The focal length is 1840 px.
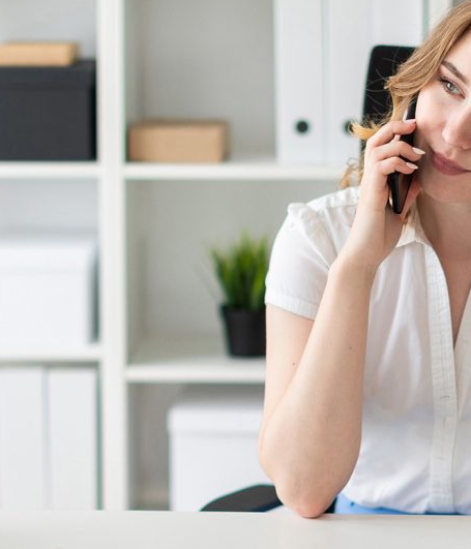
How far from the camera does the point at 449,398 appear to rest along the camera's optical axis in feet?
7.77

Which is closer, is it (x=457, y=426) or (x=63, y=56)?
(x=457, y=426)

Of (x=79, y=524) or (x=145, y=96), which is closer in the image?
(x=79, y=524)

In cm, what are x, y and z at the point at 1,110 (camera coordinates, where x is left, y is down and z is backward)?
(52, -37, -409)

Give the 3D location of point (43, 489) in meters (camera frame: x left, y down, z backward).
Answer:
(0.46, 0.51, -4.36)

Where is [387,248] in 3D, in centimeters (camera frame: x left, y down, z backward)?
(-19, -3, -228)

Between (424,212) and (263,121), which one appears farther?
(263,121)

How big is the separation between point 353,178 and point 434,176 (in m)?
0.68

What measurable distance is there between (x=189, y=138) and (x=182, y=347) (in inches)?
24.2

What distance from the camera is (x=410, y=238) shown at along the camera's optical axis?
2404 mm

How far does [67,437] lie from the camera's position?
169 inches

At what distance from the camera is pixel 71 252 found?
4170mm

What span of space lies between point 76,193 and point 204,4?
1.89 feet

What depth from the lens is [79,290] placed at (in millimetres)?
4183

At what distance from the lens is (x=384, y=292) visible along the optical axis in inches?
95.7

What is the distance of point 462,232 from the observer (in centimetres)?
246

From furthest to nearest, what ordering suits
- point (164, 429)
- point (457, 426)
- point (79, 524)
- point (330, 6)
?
point (164, 429) → point (330, 6) → point (457, 426) → point (79, 524)

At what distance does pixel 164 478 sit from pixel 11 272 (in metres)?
0.90

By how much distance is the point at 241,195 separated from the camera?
15.2 feet

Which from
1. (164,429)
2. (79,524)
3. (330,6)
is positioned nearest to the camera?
(79,524)

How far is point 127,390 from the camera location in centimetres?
432

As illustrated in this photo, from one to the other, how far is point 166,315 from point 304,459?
2.60 m

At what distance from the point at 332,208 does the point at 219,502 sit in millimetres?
422
